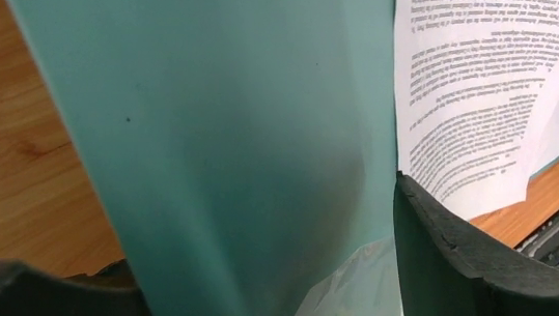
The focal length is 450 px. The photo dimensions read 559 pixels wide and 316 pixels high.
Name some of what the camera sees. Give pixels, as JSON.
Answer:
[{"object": "teal cover", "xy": [221, 63]}]

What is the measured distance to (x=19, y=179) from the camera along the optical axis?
18.3cm

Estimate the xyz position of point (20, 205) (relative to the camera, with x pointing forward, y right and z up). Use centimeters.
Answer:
(18.6, -9.8, -1.8)

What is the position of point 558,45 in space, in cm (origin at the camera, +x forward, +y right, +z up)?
(29.1, 19.8, 8.0)

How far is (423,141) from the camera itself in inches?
10.58

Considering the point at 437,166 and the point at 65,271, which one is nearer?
the point at 65,271

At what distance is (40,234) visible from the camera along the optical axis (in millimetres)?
194

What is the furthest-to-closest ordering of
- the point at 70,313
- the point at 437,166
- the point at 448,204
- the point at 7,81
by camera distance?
the point at 448,204 > the point at 437,166 > the point at 7,81 > the point at 70,313

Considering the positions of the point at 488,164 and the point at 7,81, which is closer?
the point at 7,81

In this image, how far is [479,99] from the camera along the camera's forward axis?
28.5 centimetres

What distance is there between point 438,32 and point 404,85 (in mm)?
36

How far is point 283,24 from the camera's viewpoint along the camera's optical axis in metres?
0.185

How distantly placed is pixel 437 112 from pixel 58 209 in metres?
0.205

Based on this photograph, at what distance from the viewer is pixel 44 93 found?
0.175 metres

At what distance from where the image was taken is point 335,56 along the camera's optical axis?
0.206 meters

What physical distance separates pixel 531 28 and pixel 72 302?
0.306m

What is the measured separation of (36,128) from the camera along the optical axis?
17.8 cm

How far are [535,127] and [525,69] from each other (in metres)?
0.066
